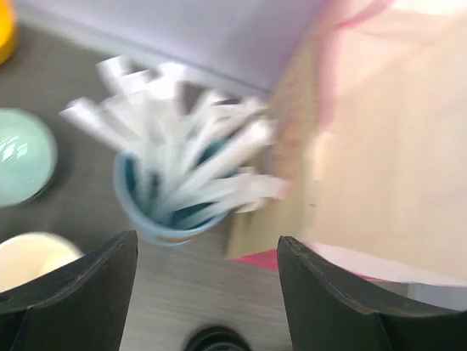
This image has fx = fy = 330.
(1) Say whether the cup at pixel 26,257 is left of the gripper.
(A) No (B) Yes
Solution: B
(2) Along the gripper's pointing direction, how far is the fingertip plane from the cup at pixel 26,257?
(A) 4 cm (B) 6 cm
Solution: B
